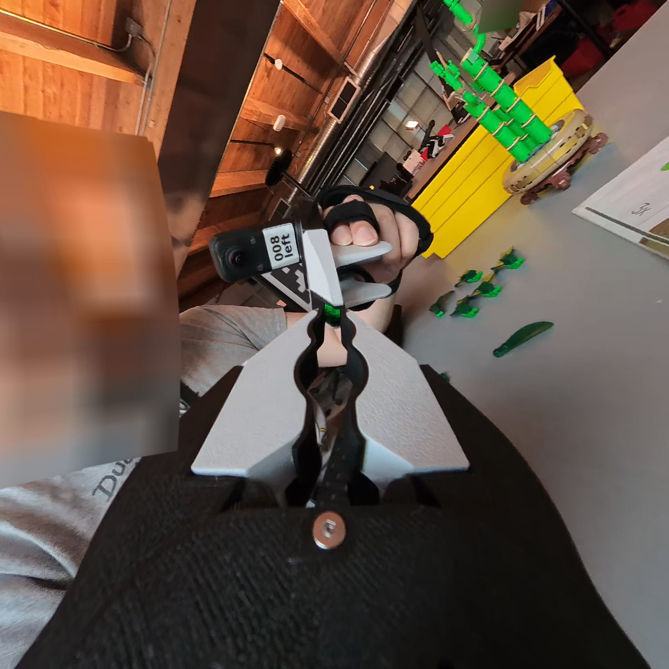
Prompt: Now determine: the point at 227,369 or the point at 552,433, which is farther from the camera?
Response: point at 227,369

Prompt: Depth estimate for the point at 647,521, please. Answer in millimetres. Just the number.
Response: 110

Prompt: Tell me the distance from the viewpoint to the point at 22,35. Answer in millimetres. Just the number.
Response: 1747

Prompt: Work out how far the point at 274,174 is from the camera's viewpoint. Answer in millimetres. Just the number.
Response: 2812

